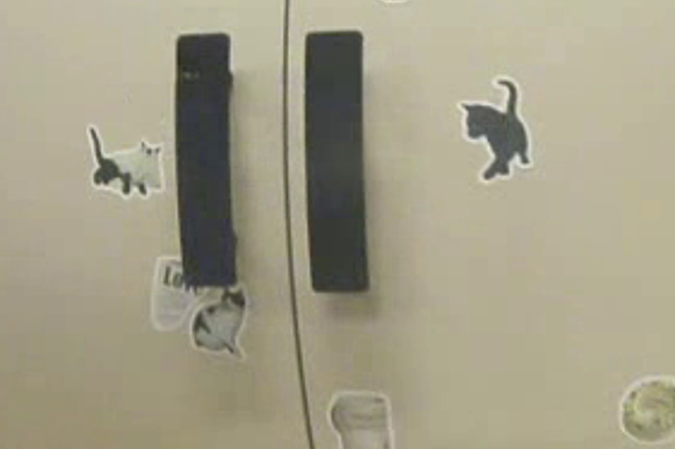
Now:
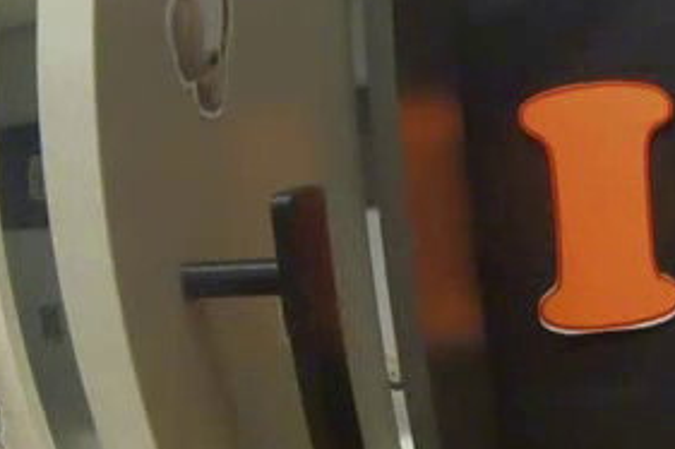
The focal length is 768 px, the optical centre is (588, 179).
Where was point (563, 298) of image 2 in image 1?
out of view
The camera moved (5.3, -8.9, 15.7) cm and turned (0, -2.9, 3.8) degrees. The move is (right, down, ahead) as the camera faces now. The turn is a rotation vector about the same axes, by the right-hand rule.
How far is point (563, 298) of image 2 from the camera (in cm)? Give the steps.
Same point in image 1: out of view, so can't triangulate
Estimated depth ≈ 84.5 cm
